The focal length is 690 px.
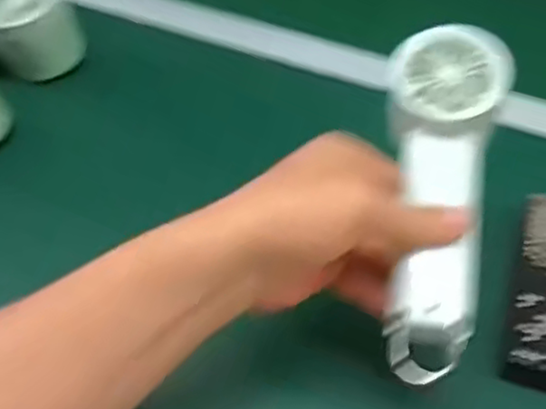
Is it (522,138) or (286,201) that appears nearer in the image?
(286,201)

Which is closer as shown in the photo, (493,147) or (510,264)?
(510,264)

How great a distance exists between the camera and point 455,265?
352mm

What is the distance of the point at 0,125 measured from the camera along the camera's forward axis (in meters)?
0.521

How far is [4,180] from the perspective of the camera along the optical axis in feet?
2.018

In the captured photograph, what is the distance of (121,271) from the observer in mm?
320

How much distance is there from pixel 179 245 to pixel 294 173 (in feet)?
0.216

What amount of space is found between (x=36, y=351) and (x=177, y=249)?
0.243 feet

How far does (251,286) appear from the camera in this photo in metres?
0.340

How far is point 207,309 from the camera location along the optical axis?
0.336m

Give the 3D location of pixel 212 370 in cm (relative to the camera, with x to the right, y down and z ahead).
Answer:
(-3.6, 10.0, 42.1)

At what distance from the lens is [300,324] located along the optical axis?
43.0 cm

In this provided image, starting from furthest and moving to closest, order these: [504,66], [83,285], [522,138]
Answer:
[522,138] > [504,66] > [83,285]

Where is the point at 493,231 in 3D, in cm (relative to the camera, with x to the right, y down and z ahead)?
(15.9, 1.9, 48.5)

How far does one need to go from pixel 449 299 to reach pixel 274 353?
132 mm

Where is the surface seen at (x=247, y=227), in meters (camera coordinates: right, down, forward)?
(-0.011, 0.011, 0.322)

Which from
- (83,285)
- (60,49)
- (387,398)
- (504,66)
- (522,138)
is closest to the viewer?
(83,285)

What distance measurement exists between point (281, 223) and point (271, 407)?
16.0 cm

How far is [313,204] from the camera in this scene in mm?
326

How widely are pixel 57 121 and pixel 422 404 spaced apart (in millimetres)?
398

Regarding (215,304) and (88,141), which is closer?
(215,304)

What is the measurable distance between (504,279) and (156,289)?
9.93 inches

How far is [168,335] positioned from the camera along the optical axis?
0.332 m
